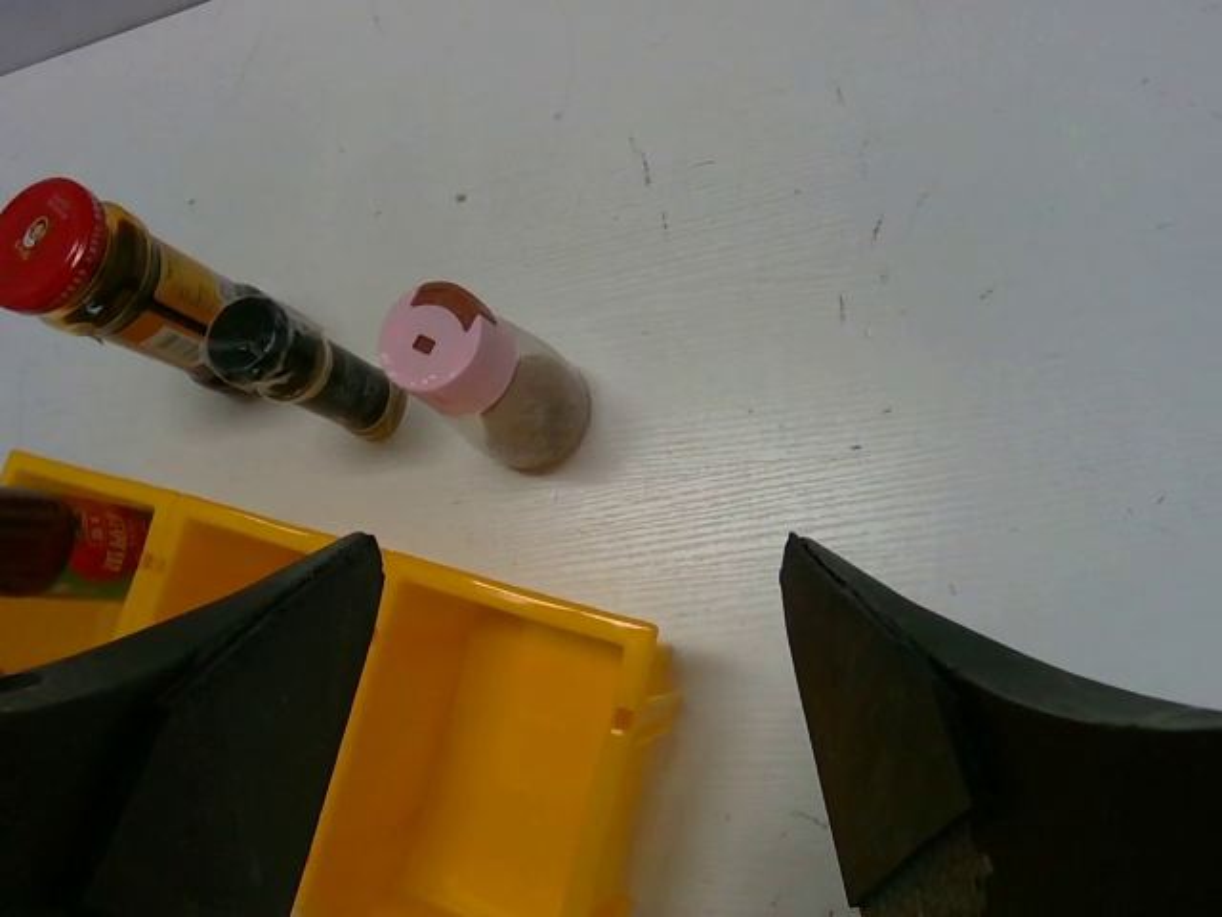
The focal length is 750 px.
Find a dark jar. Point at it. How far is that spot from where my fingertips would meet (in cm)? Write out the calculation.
Where the fingertips would meet: pixel (579, 553), depth ≈ 14.9 cm
Dark jar: pixel (83, 266), depth ≈ 32.7 cm
Forward = object depth - fingertip depth = 32.7 - 14.9 = 17.8 cm
Right of the fingertips ≈ -22.8 cm
Down from the fingertips ≈ -10.7 cm
Straight-line distance = sqrt(forward^2 + right^2 + down^2) = sqrt(17.8^2 + (-22.8)^2 + (-10.7)^2) = 30.8 cm
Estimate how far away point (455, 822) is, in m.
0.355
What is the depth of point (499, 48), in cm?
45.5
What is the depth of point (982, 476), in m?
0.323
